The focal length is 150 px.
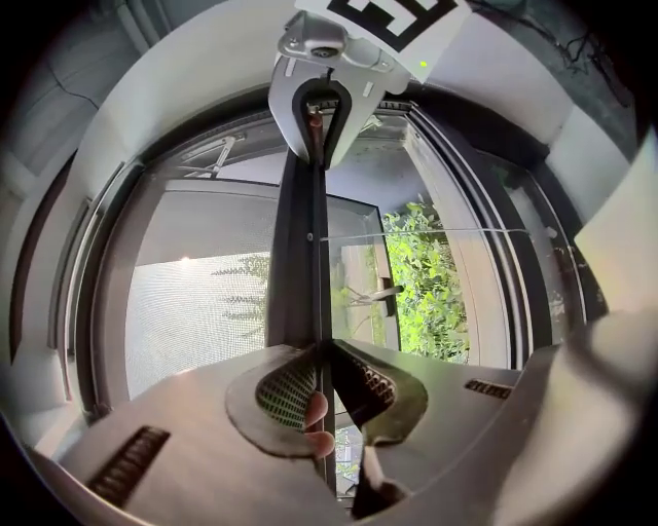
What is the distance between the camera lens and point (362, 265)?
49.4cm

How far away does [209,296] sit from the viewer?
0.315m

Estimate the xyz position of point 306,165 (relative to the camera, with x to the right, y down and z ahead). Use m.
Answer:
(-0.022, -0.102, 0.147)

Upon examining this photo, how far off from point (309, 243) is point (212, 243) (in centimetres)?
37.6

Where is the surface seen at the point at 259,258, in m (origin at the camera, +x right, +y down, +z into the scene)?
(-0.180, -0.012, 0.392)

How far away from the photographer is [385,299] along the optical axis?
0.453 meters

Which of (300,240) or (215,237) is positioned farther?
(215,237)

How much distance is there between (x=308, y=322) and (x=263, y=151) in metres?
0.455

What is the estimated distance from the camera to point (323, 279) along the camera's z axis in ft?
0.393

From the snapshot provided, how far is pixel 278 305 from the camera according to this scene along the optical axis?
0.109 meters

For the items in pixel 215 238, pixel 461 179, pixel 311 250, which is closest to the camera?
pixel 311 250

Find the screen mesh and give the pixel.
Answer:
(194, 309)

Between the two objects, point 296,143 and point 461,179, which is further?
point 461,179

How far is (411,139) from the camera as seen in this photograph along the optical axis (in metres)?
0.299

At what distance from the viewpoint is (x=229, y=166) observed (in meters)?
0.375

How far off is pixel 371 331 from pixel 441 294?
0.240m

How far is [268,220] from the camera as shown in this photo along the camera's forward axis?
1.444 ft

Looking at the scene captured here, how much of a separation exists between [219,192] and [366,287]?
21.77 inches
